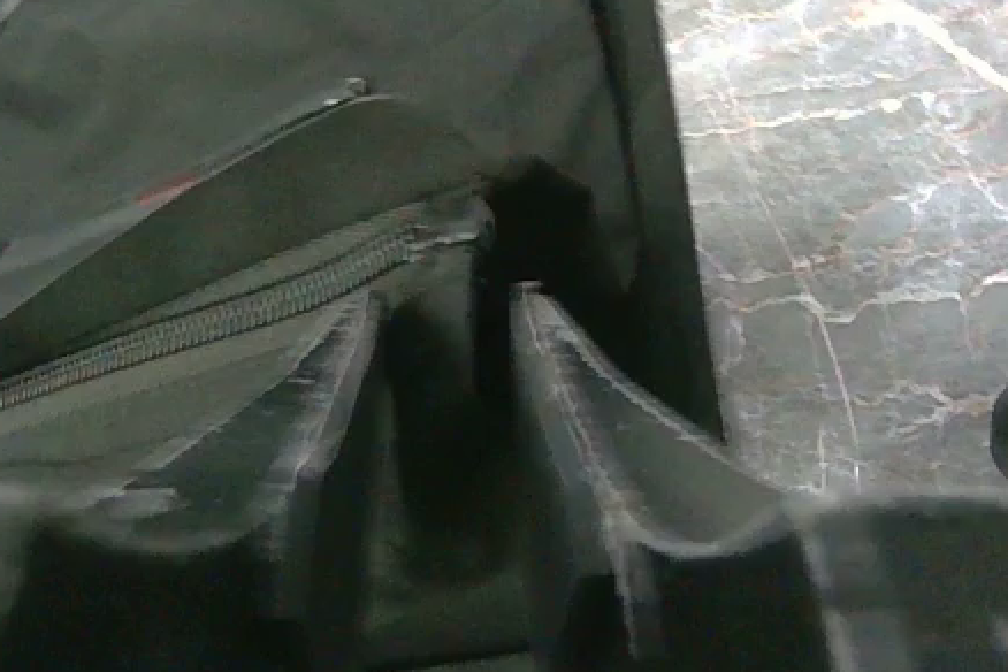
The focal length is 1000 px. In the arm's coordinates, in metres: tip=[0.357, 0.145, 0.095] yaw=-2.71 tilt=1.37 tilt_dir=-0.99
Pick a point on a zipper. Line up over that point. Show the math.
Zipper: pixel (403, 235)
Where the gripper would land: (447, 315)
Gap right in the image ≈ -0.005 m
Gap up in the image ≈ 0.012 m
Image right, in the arm's axes = (cos(yaw), sin(yaw)) = (cos(-2.71), sin(-2.71)) = (-0.908, -0.418)
Image up, in the arm's axes = (-sin(yaw), cos(yaw)) = (0.418, -0.908)
Move = gap right × image right + gap up × image up = -0.005 × (-0.908, -0.418) + 0.012 × (0.418, -0.908) = (0.010, -0.009) m
Goal = tip + move = (0.357, 0.145) + (0.010, -0.009) = (0.367, 0.136) m
Length of the move = √(0.010² + (-0.009)²) = 0.013 m
Already lined up (within 0.02 m)? 0.013 < 0.02, so yes
